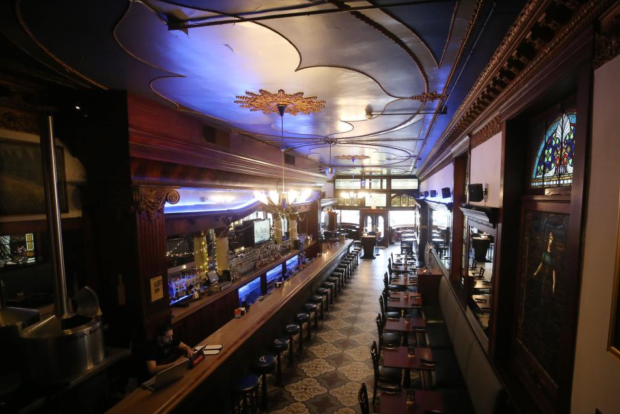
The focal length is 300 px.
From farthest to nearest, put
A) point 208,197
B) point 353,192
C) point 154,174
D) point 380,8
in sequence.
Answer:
point 353,192, point 208,197, point 154,174, point 380,8

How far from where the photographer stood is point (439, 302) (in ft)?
26.7

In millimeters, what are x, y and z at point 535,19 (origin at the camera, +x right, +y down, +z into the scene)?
(1648, -1371, 2214)

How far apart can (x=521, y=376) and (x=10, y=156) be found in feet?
21.8

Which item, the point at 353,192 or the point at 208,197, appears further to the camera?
the point at 353,192

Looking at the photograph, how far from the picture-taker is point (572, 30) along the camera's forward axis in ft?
6.73

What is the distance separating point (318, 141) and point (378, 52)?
4.98 metres

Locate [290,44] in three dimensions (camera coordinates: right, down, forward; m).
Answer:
(-0.17, -1.46, 2.71)

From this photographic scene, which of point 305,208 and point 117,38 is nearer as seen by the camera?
point 117,38

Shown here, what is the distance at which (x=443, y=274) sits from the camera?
27.4ft

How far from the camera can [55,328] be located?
11.8ft

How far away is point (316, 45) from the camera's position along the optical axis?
9.02ft

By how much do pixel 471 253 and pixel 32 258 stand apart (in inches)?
390

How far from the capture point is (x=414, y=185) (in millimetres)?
20002

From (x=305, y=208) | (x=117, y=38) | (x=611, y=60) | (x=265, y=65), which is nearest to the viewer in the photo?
(x=611, y=60)

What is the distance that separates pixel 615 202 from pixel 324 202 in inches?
614

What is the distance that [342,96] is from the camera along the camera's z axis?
421cm

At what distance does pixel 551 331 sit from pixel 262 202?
719cm

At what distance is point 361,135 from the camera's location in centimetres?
703

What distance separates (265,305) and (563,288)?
518 centimetres

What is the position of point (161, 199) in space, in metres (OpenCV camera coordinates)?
(-2.30, -0.12, 4.70)

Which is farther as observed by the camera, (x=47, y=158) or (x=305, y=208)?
(x=305, y=208)

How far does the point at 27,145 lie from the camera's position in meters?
3.86
